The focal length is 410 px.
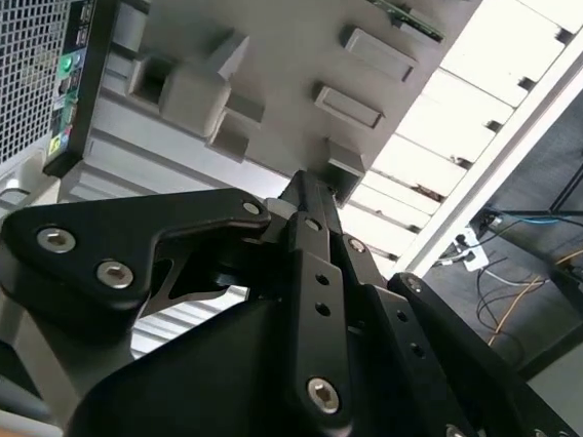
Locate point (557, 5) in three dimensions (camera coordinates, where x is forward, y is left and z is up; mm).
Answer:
(302, -197, 158)

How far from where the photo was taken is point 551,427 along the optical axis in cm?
8.8

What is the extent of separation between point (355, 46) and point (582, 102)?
3.804 ft

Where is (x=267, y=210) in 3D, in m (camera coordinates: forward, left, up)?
(0.120, 0.007, 0.002)

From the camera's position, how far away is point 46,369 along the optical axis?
69mm

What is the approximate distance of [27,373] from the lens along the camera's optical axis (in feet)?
0.26

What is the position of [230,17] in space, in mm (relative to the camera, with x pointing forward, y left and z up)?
(303, 46, 151)

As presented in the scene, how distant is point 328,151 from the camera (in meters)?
0.34

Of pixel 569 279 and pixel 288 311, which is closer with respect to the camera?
pixel 288 311

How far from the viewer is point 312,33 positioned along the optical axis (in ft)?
1.01

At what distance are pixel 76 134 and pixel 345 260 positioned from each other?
1.013 feet

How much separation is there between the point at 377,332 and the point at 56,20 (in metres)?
0.27

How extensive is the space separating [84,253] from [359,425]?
0.192 feet

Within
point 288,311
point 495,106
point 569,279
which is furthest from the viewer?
point 569,279

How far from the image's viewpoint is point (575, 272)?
1.41 meters

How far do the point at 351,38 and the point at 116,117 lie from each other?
210 millimetres

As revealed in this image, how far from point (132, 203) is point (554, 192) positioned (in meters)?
1.49

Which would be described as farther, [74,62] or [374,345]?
[74,62]

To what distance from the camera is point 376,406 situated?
0.254 feet

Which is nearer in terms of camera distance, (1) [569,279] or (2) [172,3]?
(2) [172,3]

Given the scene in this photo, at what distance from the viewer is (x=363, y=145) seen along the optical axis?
1.168 feet

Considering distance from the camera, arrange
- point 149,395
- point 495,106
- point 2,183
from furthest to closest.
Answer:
point 495,106 → point 2,183 → point 149,395

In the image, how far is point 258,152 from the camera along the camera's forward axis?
36.2cm
